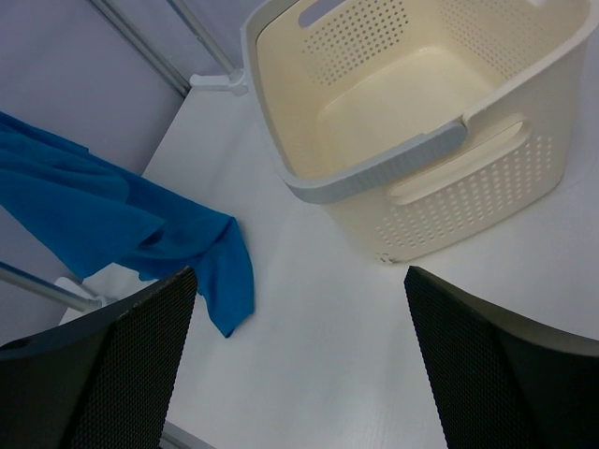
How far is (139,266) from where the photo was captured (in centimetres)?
52.9

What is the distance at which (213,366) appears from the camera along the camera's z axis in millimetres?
488

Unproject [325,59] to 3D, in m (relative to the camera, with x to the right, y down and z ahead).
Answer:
(0.034, -0.265, 0.572)

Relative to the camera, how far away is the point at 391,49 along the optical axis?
0.578 m

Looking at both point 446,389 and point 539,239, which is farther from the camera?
point 539,239

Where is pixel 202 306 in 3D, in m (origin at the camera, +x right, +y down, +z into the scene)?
(-0.151, 0.117, 0.551)

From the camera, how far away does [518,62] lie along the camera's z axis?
38.5cm

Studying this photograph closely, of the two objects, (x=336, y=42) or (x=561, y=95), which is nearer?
(x=561, y=95)

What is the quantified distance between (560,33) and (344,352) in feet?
1.165

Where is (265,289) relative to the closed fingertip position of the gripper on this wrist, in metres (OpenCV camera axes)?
(-0.051, 0.065, 0.360)

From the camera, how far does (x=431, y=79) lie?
53.9 centimetres

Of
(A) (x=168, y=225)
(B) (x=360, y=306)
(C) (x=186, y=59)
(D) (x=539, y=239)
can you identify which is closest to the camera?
(D) (x=539, y=239)

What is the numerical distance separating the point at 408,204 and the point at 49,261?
0.747 metres

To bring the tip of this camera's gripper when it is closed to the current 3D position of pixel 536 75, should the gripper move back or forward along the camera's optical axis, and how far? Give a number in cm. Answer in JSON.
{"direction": "forward", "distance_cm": 8.9}

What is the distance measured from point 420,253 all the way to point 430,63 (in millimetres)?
327

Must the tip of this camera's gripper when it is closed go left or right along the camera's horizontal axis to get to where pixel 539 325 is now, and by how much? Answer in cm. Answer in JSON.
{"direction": "right", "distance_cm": 5.8}

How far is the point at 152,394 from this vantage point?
0.107m

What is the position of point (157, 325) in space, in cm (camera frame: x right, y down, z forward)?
(-4.4, 3.0, 11.1)

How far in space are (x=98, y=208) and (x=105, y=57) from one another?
587mm

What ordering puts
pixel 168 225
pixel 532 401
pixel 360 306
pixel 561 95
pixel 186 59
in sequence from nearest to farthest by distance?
pixel 532 401
pixel 561 95
pixel 360 306
pixel 168 225
pixel 186 59

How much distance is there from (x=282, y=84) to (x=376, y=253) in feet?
0.936

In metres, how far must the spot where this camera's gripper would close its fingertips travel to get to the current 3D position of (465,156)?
0.202

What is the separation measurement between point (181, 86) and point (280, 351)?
2.543 ft

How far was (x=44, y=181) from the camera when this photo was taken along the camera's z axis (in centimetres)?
36.2

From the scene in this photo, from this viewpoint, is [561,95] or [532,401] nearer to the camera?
[532,401]

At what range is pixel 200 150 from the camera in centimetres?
77.4

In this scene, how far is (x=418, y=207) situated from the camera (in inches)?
12.89
